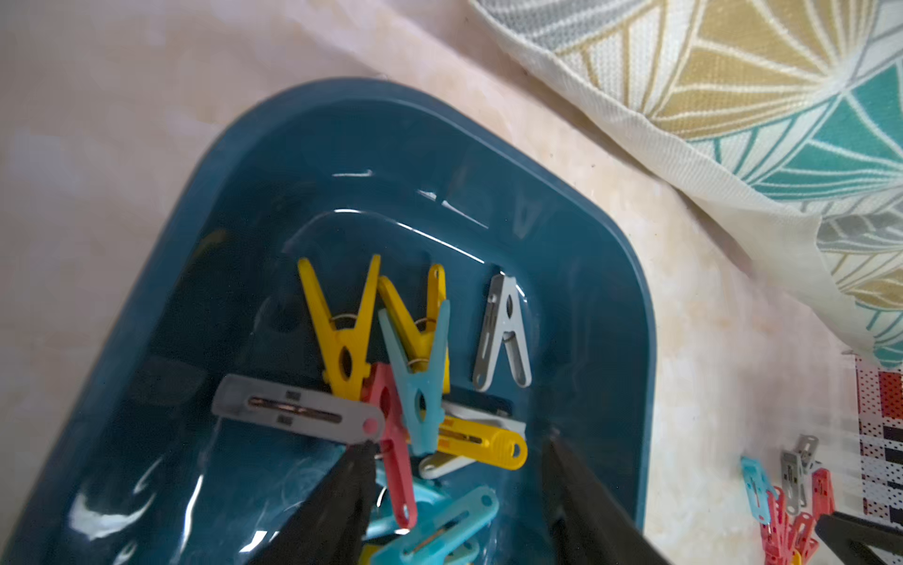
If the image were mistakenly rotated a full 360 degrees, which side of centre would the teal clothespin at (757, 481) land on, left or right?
Right.
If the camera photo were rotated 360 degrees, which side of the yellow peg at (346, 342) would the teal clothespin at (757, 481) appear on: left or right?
Right.
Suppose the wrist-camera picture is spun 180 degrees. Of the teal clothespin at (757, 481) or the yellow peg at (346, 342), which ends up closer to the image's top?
The teal clothespin.
